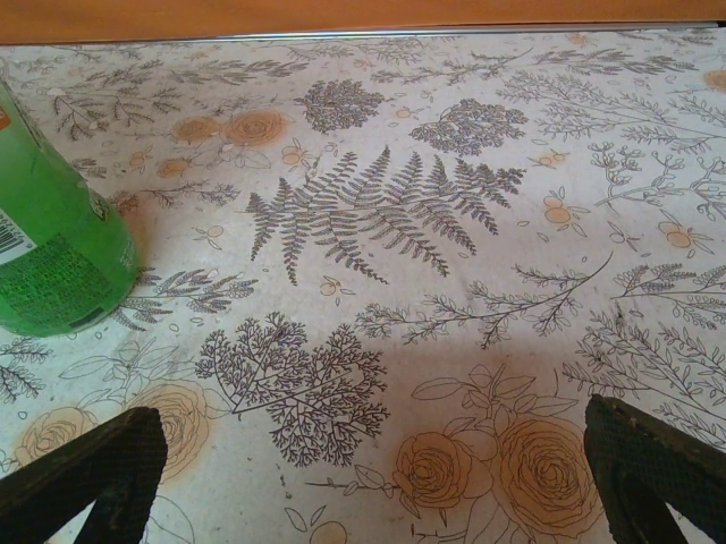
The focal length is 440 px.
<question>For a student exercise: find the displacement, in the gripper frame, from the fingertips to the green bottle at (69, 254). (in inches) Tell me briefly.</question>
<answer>4.7 inches left, 0.0 inches up and 3.5 inches forward, gripper frame.</answer>
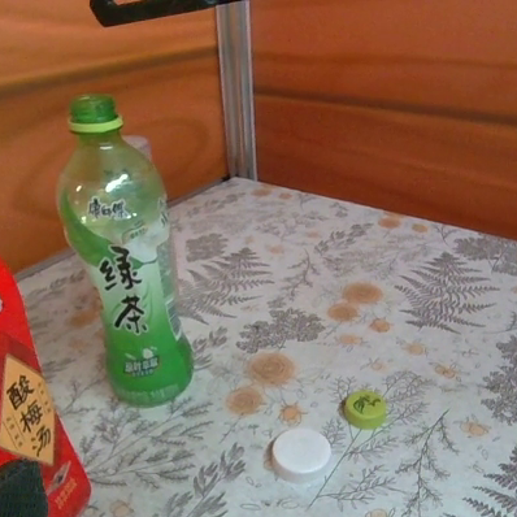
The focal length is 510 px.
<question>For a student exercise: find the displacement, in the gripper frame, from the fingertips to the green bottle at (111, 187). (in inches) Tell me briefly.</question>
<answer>4.0 inches left, 0.2 inches up and 8.9 inches forward, gripper frame.</answer>
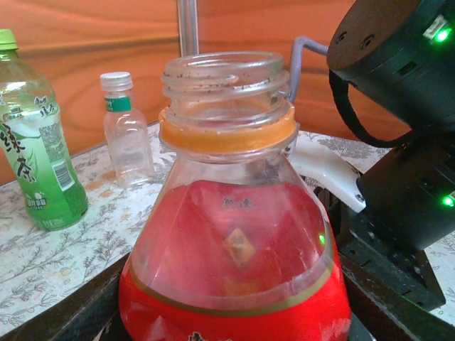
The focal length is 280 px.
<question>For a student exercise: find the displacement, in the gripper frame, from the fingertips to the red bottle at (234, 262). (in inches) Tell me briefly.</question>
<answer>0.0 inches right, 1.0 inches up and 0.9 inches back, gripper frame.</answer>
